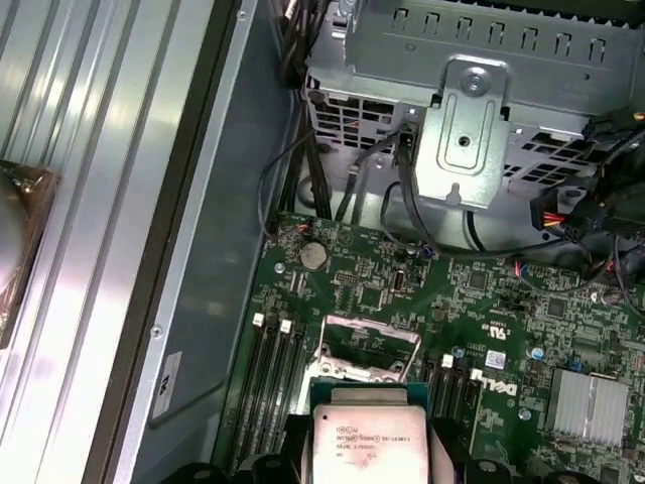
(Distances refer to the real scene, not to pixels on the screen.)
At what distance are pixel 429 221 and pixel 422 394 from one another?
18.5 cm

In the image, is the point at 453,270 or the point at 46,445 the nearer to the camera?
the point at 453,270

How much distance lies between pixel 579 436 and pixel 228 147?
1.001 ft

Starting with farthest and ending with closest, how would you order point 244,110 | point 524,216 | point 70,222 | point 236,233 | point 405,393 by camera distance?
point 70,222 > point 524,216 > point 236,233 > point 244,110 > point 405,393

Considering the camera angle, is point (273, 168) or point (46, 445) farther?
point (46, 445)

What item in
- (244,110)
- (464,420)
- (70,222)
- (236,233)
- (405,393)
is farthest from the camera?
(70,222)

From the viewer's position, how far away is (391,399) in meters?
0.155

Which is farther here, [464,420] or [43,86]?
[43,86]

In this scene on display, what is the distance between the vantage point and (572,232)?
219 millimetres

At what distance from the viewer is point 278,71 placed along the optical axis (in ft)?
0.872

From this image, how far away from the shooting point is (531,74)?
23.0 centimetres

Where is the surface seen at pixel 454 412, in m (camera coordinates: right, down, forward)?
(0.096, 0.119, 0.287)

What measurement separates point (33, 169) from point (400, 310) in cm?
33.2

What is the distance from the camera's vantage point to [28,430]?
0.332 metres

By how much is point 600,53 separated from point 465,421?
0.253m

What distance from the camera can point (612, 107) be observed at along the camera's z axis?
226 mm

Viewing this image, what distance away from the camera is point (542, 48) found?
0.758 feet

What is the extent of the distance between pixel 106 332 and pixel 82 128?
180 millimetres

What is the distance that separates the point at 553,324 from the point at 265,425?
0.226 meters

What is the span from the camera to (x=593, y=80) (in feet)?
0.748

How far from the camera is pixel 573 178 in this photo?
27.6 centimetres

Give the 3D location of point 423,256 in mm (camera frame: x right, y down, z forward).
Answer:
(78, 7, 302)

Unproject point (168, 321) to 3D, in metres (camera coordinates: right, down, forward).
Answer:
(-0.060, 0.029, 0.157)
